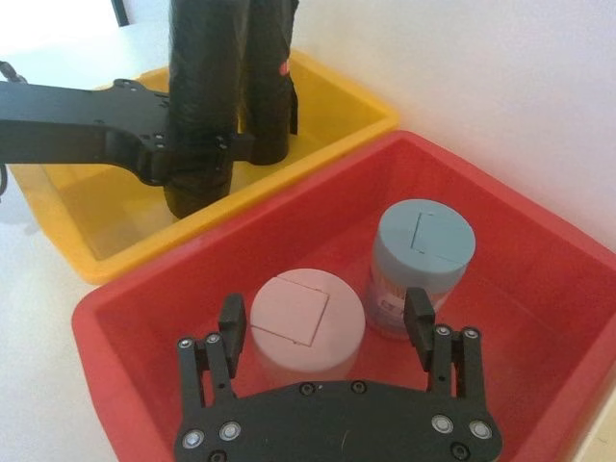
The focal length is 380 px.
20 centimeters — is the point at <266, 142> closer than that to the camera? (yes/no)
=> No
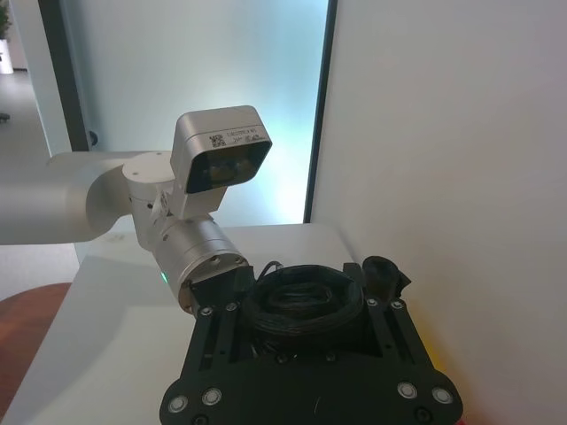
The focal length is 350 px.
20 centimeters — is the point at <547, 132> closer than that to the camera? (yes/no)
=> No
